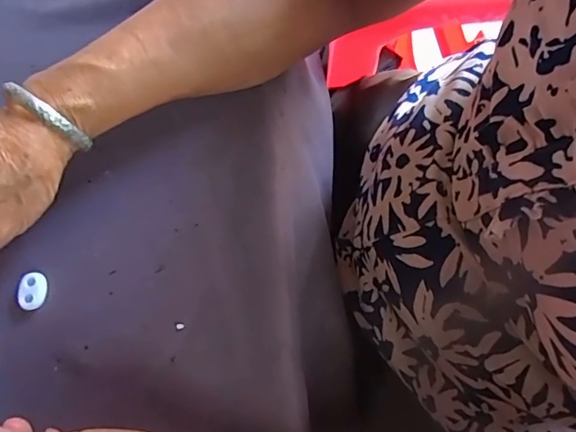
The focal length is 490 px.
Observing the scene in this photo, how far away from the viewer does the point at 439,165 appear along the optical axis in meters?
0.302

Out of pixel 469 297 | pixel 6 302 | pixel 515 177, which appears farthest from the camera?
pixel 6 302

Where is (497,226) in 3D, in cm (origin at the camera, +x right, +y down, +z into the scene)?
(9.9, 0.5, 22.5)

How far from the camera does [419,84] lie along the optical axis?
1.259 feet

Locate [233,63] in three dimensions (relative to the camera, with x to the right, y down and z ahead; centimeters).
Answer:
(-3.4, -9.7, 32.1)

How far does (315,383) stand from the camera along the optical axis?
368 millimetres

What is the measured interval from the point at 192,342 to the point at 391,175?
0.167m

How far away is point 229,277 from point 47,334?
0.113 meters

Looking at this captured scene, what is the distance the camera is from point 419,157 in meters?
0.317

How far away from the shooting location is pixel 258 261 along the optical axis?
0.317m

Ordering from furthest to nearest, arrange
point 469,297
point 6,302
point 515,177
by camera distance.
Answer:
point 6,302, point 469,297, point 515,177

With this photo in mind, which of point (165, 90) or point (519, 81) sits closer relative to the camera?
point (519, 81)

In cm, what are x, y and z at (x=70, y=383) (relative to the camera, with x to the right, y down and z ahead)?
(-12.7, 9.8, 29.4)

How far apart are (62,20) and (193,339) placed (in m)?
0.256

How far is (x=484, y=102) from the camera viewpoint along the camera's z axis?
286mm

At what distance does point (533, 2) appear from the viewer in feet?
0.785

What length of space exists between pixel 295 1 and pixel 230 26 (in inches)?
1.74

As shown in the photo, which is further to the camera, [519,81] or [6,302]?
[6,302]

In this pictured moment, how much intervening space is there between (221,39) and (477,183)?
0.576 ft

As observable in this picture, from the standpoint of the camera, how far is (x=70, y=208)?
329 millimetres

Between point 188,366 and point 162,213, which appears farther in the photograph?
point 162,213

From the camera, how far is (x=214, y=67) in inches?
12.50

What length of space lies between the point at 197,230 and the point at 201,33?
0.120m
